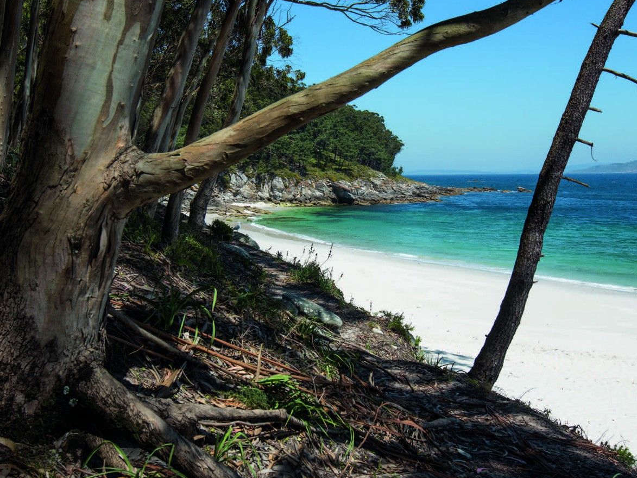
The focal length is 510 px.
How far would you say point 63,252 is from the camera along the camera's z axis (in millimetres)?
2134

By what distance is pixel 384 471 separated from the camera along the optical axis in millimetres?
3026

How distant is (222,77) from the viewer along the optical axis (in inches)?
590

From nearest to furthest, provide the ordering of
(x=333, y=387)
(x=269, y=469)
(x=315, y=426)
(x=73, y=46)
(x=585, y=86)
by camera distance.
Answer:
(x=73, y=46)
(x=269, y=469)
(x=315, y=426)
(x=333, y=387)
(x=585, y=86)

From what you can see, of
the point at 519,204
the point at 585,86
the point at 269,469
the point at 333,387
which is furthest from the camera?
the point at 519,204

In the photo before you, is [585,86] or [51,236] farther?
[585,86]

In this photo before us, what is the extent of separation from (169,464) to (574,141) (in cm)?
572

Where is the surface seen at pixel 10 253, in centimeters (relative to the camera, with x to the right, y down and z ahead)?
(-131, 6, 219)

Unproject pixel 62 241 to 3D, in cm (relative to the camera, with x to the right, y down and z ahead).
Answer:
(-106, 1, 213)

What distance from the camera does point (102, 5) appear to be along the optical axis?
210cm

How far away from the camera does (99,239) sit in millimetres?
2175

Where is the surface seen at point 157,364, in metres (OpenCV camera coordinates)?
(-0.97, 0.76, 3.10)

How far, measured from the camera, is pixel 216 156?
6.81ft

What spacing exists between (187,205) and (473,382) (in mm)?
29129

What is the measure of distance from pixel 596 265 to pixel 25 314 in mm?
26565

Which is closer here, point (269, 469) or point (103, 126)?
point (103, 126)

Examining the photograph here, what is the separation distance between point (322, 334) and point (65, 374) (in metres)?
3.06

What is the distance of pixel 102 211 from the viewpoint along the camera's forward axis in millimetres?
2143

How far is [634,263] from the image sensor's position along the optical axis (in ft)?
82.9

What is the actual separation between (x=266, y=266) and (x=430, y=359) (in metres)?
3.87

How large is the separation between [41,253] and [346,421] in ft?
7.02

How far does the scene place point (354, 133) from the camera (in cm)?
7023

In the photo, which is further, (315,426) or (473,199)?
(473,199)
